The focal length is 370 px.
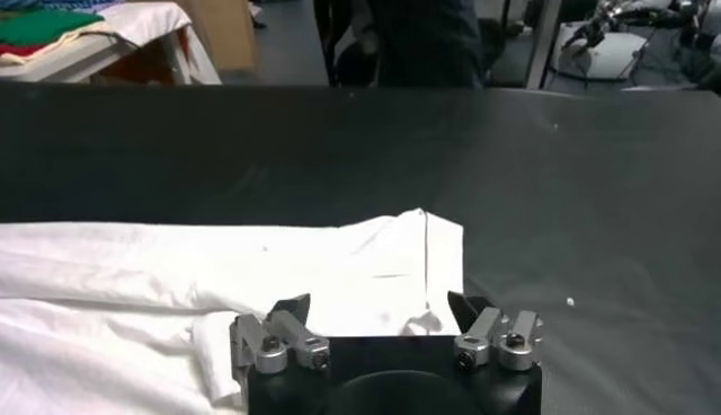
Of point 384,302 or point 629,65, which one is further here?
point 629,65

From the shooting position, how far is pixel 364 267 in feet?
1.037

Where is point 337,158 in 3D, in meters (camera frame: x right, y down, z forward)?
(-0.031, -0.065, 0.440)

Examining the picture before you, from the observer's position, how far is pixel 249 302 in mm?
292

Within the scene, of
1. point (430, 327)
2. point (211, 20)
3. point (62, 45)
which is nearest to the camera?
point (430, 327)

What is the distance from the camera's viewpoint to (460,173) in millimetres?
410

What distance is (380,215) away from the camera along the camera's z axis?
1.202ft

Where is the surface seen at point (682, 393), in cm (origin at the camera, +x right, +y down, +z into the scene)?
(20.3, 11.4, 23.5)

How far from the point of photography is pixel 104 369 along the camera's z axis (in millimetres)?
256

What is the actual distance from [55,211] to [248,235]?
0.732ft

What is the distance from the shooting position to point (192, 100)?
571 millimetres

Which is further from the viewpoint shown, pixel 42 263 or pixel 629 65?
pixel 629 65

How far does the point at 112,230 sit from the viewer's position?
1.171ft

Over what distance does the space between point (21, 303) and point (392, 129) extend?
0.410m

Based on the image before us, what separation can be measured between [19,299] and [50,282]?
0.024 m

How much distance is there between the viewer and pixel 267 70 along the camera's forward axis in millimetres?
2630

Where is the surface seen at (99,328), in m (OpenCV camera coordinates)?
(-0.202, 0.088, 0.282)

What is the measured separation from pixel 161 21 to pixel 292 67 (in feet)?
5.514

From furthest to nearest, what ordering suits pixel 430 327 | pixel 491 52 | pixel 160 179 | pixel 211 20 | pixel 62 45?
pixel 211 20, pixel 491 52, pixel 62 45, pixel 160 179, pixel 430 327

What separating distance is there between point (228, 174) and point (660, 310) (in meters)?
0.426

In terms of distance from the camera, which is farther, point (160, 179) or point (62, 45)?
point (62, 45)

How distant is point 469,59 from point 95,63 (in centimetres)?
97.9

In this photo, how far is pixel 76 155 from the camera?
0.472 m
